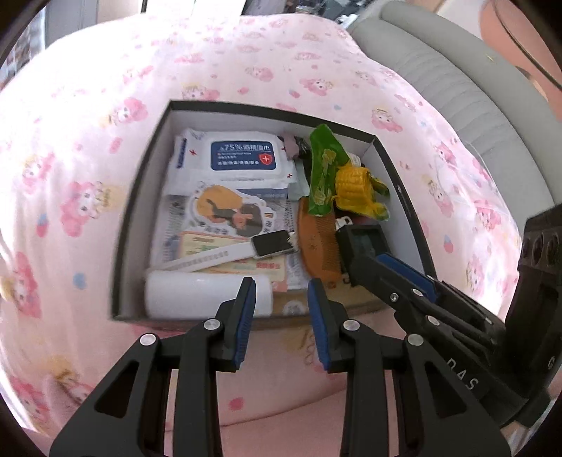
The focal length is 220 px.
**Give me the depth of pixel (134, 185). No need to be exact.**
~15 centimetres

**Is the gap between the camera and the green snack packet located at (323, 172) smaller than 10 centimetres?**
No

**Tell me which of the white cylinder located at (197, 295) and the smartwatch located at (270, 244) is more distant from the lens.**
The smartwatch

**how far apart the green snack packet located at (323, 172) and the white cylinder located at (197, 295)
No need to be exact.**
~18 centimetres

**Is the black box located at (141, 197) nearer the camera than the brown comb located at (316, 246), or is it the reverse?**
The black box

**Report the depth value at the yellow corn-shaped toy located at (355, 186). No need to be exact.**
~23 centimetres

